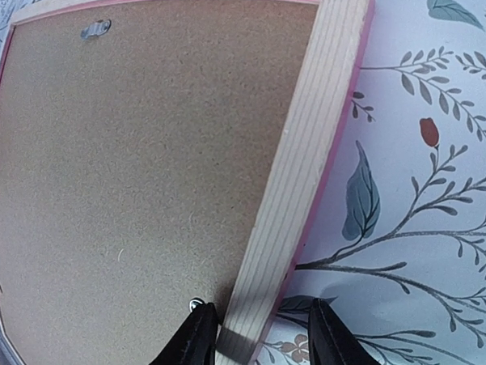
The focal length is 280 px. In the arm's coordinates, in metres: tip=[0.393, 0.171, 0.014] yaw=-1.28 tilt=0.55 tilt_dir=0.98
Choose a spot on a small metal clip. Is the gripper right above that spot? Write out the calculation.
Small metal clip: at (99, 27)
Spot straight below the gripper: (261, 315)
Gap right in the picture: about -0.097 m
Gap up in the picture: about 0.139 m
Picture right, in the arm's axes = (cos(yaw), sin(yaw)) = (cos(-1.28), sin(-1.28)) = (0.287, -0.958)
Picture up, in the arm's axes = (-sin(yaw), cos(yaw)) = (0.958, 0.287)
Move = gap right * picture right + gap up * picture up = -0.097 * (0.287, -0.958) + 0.139 * (0.958, 0.287) = (0.105, 0.133) m
Target = tip + move = (0.393, 0.171) + (0.105, 0.133) = (0.498, 0.304) m
Distance to move = sqrt(0.105^2 + 0.133^2) = 0.169 m
Lined up (within 0.02 m)? 0.169 >= 0.02, so no
